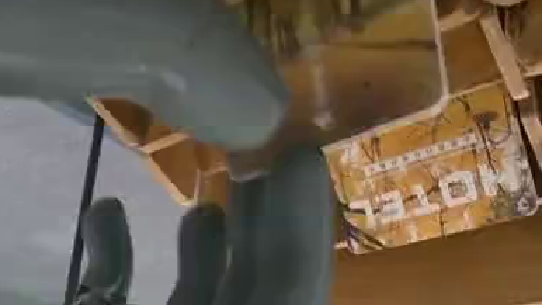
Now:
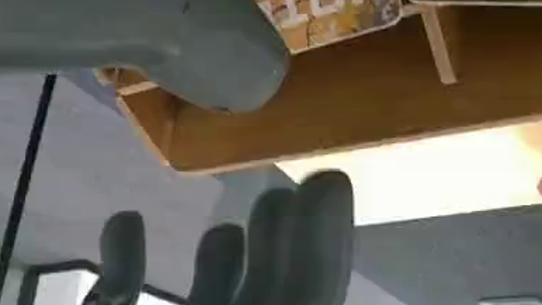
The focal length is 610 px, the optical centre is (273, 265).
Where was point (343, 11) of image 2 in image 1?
[477, 202]
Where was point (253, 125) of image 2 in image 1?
[373, 282]
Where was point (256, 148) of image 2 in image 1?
out of view
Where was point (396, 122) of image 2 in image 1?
[525, 287]
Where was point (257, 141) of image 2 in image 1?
[380, 299]
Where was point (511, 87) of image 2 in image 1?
out of view
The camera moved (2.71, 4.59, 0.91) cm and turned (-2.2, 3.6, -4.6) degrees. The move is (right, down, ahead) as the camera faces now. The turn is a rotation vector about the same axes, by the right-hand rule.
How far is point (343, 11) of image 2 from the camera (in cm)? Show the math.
In image 1: (477, 202)
Lens distortion: small
Corrected for the turn = (477, 202) rotated by (2.2, -3.6, 4.6) degrees = (441, 194)
Shift in y = 194 - 11 = 183 px
Pixels from centre = 194 - 265 = -71 px
Depth = (focal length × move down - pixels from centre × move ahead) / shift = (610 × 4.59 - (-71) × 0.91) / 183 = (2799.9 - (-64.61)) / 183 = 2864.51 / 183 = 15.7 cm
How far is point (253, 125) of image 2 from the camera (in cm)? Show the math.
In image 1: (373, 282)
Lens distortion: small
Corrected for the turn = (373, 282) rotated by (2.2, -3.6, 4.6) degrees = (333, 265)
Shift in y = 265 - 125 = 140 px
Pixels from centre = 265 - 265 = 0 px
Depth = (focal length × move down - pixels from centre × move ahead) / shift = (610 × 4.59 - 0 × 0.91) / 140 = (2799.9 - 0) / 140 = 2799.9 / 140 = 20.0 cm
